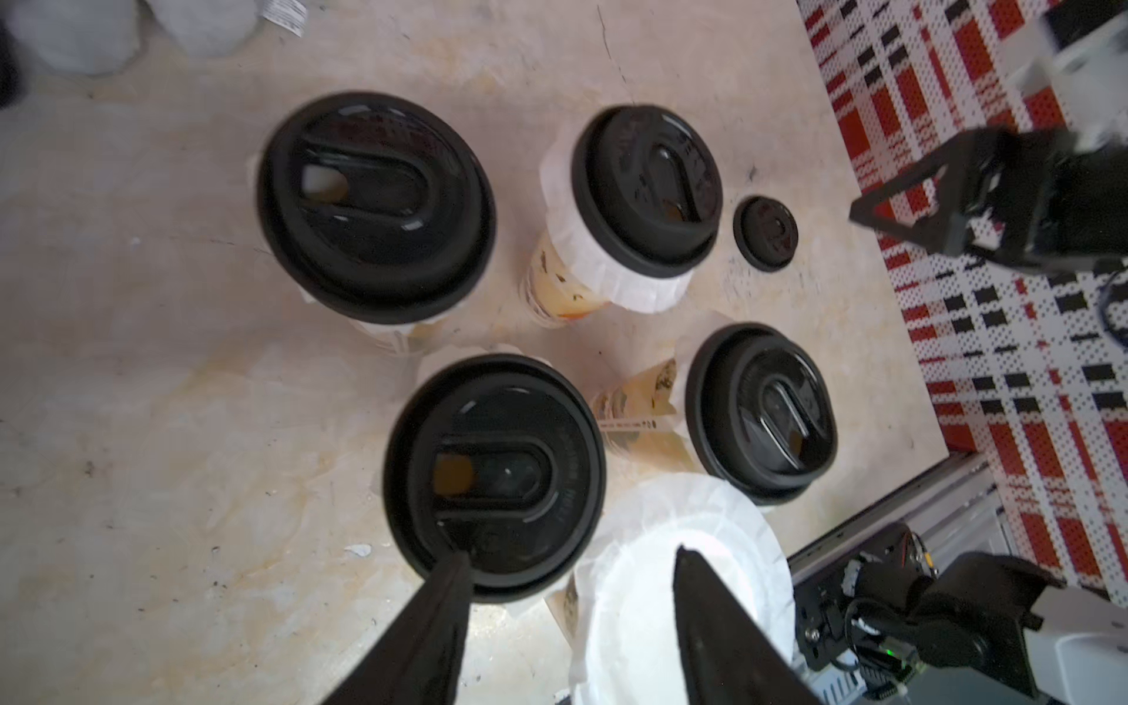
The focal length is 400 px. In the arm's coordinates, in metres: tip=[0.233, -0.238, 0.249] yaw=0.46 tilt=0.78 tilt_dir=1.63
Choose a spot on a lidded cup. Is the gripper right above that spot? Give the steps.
Lidded cup: at (495, 476)
Spot straight below the gripper: (517, 531)
Gap right in the picture ≈ -0.009 m
Gap up in the picture ≈ 0.018 m
Picture right, in the arm's axes = (cos(yaw), sin(yaw)) = (cos(0.46), sin(0.46)) = (0.896, 0.444)
Picture up, in the arm's axes = (-sin(yaw), cos(yaw)) = (-0.444, 0.896)
Move = gap right * picture right + gap up * picture up = -0.009 * (0.896, 0.444) + 0.018 * (-0.444, 0.896) = (-0.016, 0.012) m
Target = tip + move = (0.233, -0.238) + (-0.016, 0.012) = (0.217, -0.226) m
Distance to move = sqrt((-0.016)^2 + 0.012^2) = 0.02000 m
Lined up (within 0.02 m)? 0.02000 >= 0.02, so no
